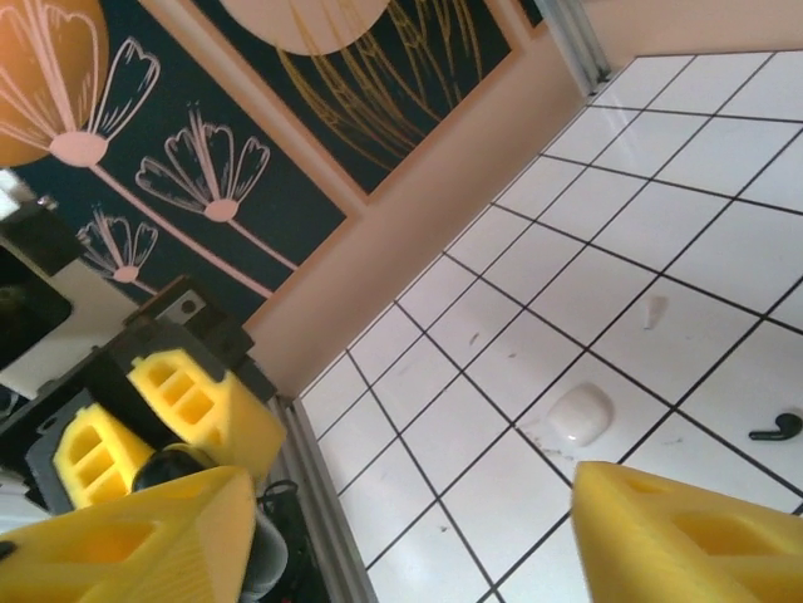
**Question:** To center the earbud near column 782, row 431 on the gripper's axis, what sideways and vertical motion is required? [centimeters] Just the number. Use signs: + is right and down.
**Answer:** 25.4, 15.0

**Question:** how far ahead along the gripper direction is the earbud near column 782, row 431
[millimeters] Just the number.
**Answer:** 192

